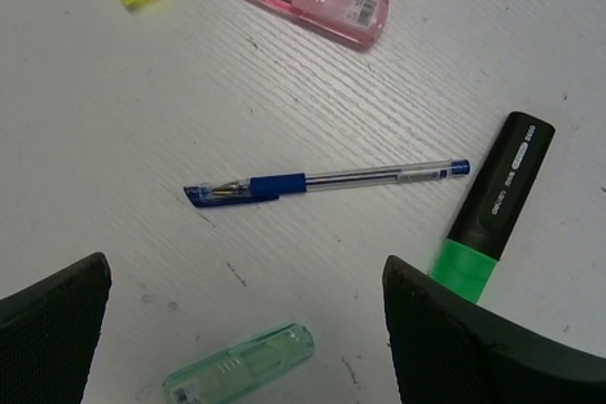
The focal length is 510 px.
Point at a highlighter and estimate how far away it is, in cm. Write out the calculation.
Position in the image: (479, 233)
Opposite edges: (469, 193), (518, 217)
Span in pixels = √((518 − 469)² + (217 − 193)²) = 55 px
Actual span ≈ 2.6 cm
Distance = focal length × actual span ÷ span in pixels = 510 × 2.6 ÷ 55 = 24.1 cm
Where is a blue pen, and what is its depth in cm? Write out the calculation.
Position in the image: (255, 189)
Opposite edges: (189, 197), (469, 165)
Span in pixels = √((469 − 189)² + (197 − 165)²) = 282 px
Actual span ≈ 14.7 cm
Distance = focal length × actual span ÷ span in pixels = 510 × 14.7 ÷ 282 = 26.6 cm
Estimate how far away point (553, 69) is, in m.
0.258
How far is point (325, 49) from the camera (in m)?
0.271
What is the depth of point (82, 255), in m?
0.287
